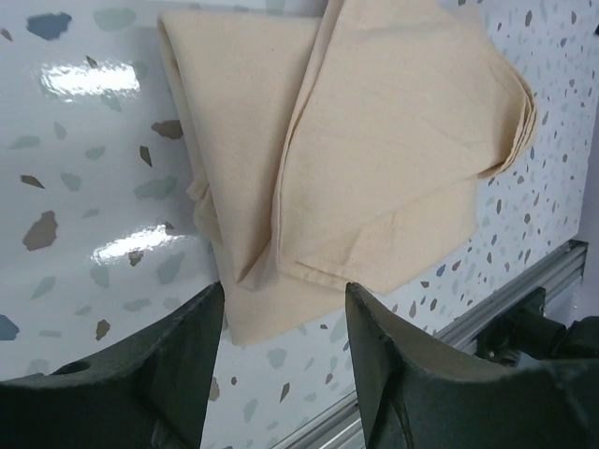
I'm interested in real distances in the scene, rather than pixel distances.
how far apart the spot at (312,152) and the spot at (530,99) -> About 21.3 centimetres apart.
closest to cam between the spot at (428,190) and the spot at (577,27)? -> Should be the spot at (428,190).
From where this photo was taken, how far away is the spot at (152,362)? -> The depth is 7.5 centimetres.
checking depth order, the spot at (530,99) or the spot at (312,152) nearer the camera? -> Going with the spot at (312,152).
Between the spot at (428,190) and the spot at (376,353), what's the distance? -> It comes to 19.5 centimetres.
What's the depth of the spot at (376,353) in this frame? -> I'd estimate 9.3 centimetres.
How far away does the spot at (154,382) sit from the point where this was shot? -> Close to 7.6 centimetres.
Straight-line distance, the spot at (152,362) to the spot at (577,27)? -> It comes to 68.2 centimetres.
